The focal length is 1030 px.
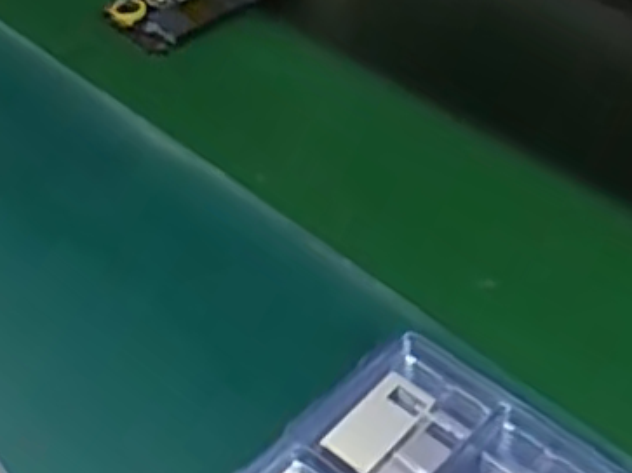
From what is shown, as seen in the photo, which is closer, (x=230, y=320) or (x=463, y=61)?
(x=230, y=320)

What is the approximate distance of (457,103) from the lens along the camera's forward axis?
761 millimetres

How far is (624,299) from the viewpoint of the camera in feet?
2.332

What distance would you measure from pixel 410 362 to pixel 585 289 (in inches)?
13.18

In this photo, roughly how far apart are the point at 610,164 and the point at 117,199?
14.42 inches

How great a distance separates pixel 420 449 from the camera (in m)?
0.391

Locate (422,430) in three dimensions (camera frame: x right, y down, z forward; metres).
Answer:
(0.040, 0.074, 0.396)

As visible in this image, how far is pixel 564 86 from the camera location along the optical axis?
740 mm

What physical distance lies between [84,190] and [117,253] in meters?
0.044

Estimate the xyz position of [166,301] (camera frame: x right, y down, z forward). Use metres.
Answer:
(-0.072, 0.031, 0.490)

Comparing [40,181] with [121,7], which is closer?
[40,181]

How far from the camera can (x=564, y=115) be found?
0.742 metres

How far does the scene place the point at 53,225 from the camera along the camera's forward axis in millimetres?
520

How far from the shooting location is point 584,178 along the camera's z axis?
0.720 metres

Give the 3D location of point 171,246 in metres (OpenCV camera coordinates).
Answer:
(-0.071, 0.005, 0.507)

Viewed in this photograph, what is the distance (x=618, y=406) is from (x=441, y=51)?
279mm

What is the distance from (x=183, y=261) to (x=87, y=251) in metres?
0.050

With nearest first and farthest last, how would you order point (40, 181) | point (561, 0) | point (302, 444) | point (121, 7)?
1. point (302, 444)
2. point (40, 181)
3. point (121, 7)
4. point (561, 0)

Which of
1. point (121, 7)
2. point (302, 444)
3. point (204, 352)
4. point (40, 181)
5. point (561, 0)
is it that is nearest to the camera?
point (302, 444)

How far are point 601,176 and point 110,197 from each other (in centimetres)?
36.2

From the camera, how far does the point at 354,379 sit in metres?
0.404

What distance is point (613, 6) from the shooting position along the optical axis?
2.379ft

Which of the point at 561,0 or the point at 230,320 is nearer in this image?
the point at 230,320
